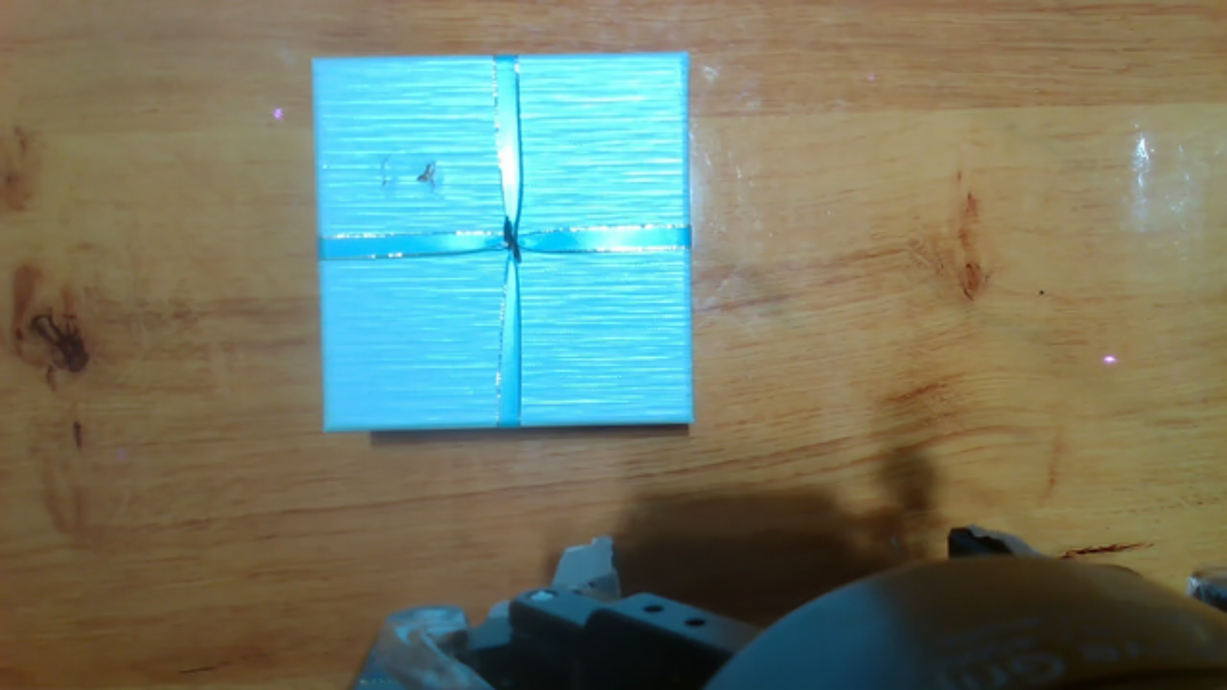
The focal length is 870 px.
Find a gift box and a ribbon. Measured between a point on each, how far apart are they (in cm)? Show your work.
Gift box: pixel (505, 179), depth ≈ 34.8 cm
Ribbon: pixel (602, 238), depth ≈ 34.9 cm
Difference across the image ≈ 4.6 cm
Depth difference = 34.9 - 34.8 = 0.1 cm
Distance = √(difference across the image² + depth difference²) = √(4.6² + 0.1²) = 4.6 cm
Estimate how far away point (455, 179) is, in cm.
34.9
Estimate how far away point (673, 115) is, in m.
0.347
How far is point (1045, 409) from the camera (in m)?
0.427
